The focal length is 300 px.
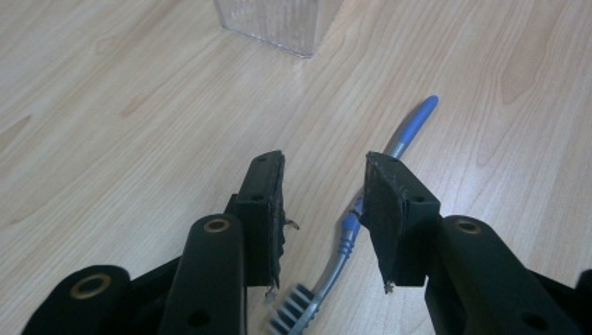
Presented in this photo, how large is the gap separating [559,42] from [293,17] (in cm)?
21.7

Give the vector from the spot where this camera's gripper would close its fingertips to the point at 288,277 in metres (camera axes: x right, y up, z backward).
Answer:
(-0.014, -0.055, -0.059)

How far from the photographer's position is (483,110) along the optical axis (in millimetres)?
217

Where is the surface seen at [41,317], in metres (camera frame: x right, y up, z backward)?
(-0.043, -0.025, -0.050)

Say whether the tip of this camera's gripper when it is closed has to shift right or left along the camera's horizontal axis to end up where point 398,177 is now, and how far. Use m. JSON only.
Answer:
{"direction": "right", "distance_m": 0.020}

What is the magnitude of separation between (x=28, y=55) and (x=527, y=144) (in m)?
0.37

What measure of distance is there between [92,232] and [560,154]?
30.7 cm

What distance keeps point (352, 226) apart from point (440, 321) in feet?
0.36

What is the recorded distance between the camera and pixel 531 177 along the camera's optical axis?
0.20 metres

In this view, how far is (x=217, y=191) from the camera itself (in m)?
0.19

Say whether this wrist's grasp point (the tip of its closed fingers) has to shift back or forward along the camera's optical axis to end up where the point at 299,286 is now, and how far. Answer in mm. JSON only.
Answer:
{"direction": "forward", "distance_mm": 56}

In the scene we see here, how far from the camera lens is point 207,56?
23.0 centimetres

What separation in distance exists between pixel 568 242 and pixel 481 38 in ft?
0.53

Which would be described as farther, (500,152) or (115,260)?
(500,152)

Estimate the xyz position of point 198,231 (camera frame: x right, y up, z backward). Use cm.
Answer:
(-2.3, -1.5, -7.1)

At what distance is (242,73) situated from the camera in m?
0.23

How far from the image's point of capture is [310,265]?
0.17 metres

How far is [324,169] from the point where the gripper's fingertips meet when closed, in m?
0.09

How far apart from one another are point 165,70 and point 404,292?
0.721ft

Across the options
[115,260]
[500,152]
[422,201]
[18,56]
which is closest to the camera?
[422,201]

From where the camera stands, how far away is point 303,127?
208mm

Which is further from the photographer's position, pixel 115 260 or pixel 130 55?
pixel 130 55

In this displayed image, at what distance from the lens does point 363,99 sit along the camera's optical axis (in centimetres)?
21.8

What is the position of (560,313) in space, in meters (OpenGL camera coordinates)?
(0.042, -0.023, -0.048)

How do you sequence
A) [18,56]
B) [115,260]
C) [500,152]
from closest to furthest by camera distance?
1. [115,260]
2. [500,152]
3. [18,56]

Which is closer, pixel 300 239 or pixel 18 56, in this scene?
pixel 300 239

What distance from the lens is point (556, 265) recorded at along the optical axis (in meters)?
0.18
